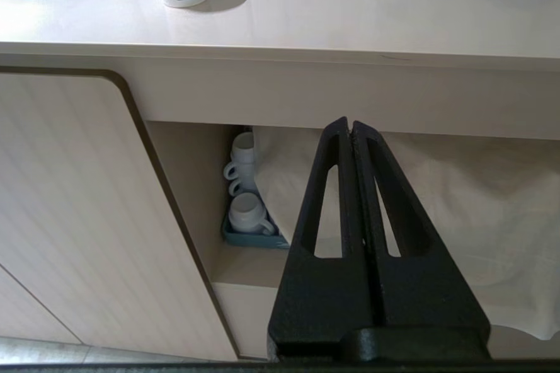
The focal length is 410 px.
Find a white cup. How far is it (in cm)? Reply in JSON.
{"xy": [248, 211], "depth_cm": 77.5}
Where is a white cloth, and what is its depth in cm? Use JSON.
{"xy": [550, 213], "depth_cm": 64.8}
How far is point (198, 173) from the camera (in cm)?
66.8
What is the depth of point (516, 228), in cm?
66.8
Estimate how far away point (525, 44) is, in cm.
39.2
